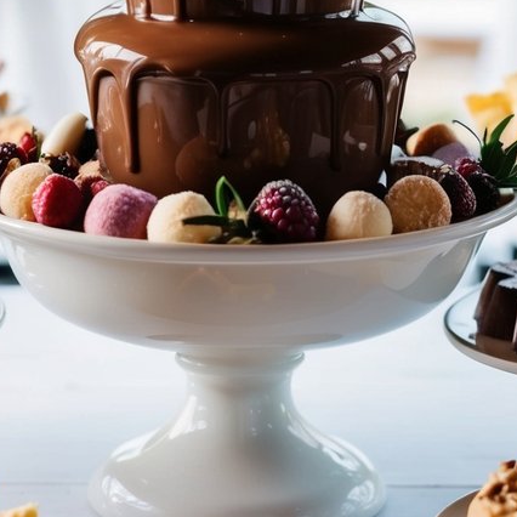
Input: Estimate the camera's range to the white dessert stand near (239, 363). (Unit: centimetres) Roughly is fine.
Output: 171cm
